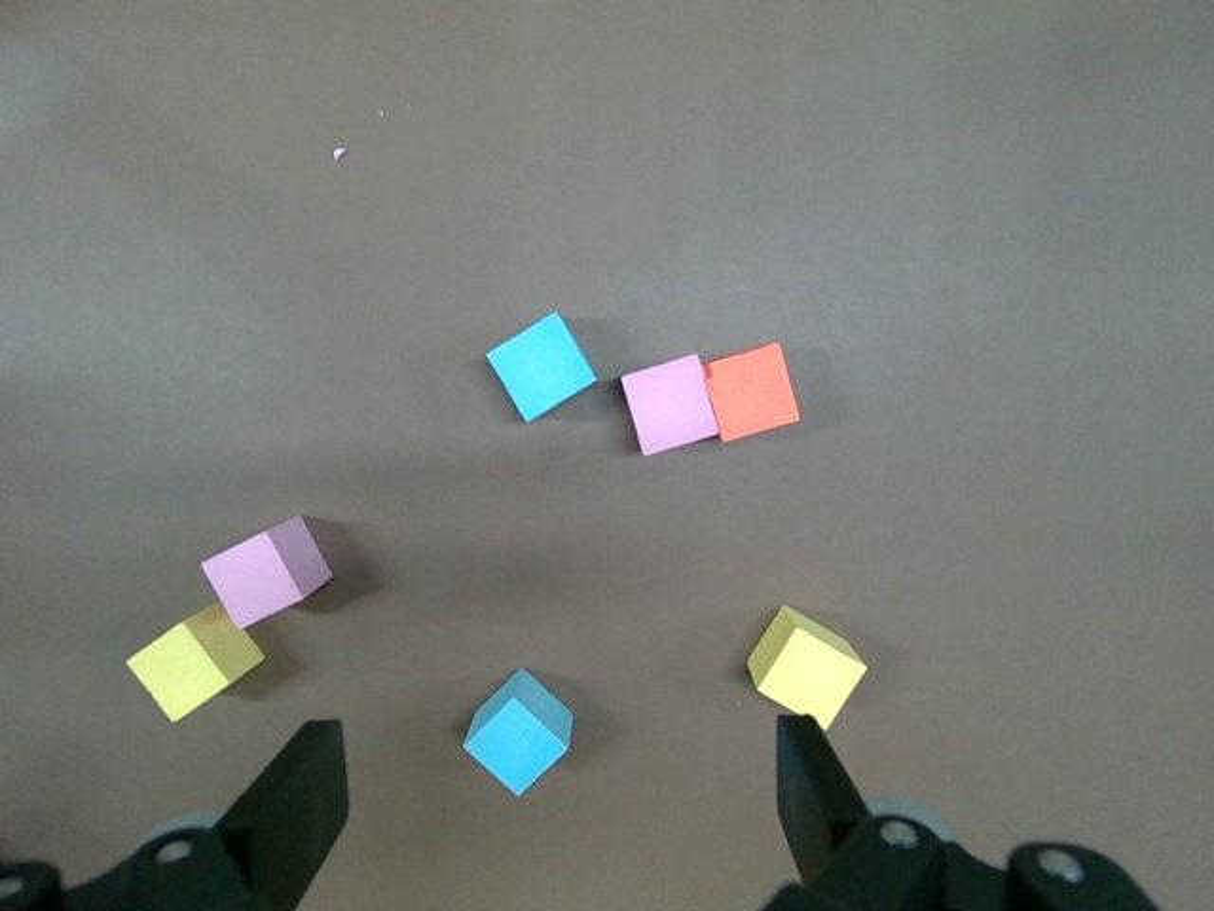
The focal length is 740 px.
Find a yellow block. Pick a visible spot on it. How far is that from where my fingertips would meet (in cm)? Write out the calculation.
Where the fingertips would meet: pixel (563, 725), depth ≈ 16.4 cm
Yellow block: pixel (203, 653), depth ≈ 57.4 cm
Forward = object depth - fingertip depth = 57.4 - 16.4 = 41.0 cm
Right of the fingertips ≈ -31.1 cm
Down from the fingertips ≈ 9.4 cm
Straight-line distance = √(forward² + right² + down²) = √(41.0² + (-31.1)² + 9.4²) = 52.3 cm
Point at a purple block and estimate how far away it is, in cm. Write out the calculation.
Position in the image: (668, 393)
Edge pixels: (659, 365), (682, 444)
Size in pixels = √((682 - 659)² + (444 - 365)²) = 82 px
True size ≈ 6.0 cm
Distance = focal length × true size / size in pixels = 740 × 6.0 / 82 = 54.1 cm
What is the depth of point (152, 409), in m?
0.61
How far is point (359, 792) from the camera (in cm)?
64.8
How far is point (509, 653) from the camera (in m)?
0.63
